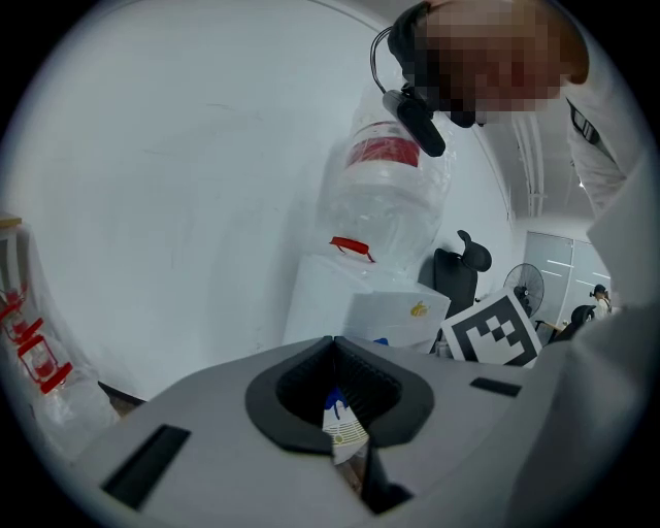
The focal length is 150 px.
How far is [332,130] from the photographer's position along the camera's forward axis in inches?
14.87

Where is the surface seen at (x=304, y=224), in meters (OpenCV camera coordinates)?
(-0.068, -0.098, 0.401)

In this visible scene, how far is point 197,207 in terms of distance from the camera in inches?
11.48

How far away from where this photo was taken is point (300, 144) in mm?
355

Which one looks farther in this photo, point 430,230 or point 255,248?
point 255,248

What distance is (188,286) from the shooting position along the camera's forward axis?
1.023 ft

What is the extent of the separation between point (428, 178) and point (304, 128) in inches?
13.81

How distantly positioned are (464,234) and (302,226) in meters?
0.713

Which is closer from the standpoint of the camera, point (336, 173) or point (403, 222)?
point (403, 222)

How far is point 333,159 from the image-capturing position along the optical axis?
1.305 ft

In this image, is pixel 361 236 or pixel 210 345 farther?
pixel 210 345

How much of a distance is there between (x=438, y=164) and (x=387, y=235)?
175 mm

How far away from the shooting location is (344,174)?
0.287 meters

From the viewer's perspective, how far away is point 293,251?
1.323 ft

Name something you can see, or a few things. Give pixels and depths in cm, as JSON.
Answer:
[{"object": "dispenser", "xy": [356, 303], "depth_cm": 17.8}]

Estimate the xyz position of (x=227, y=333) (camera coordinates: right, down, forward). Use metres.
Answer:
(-0.294, 0.207, 0.371)

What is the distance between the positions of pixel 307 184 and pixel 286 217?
0.106m

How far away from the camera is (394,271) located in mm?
297
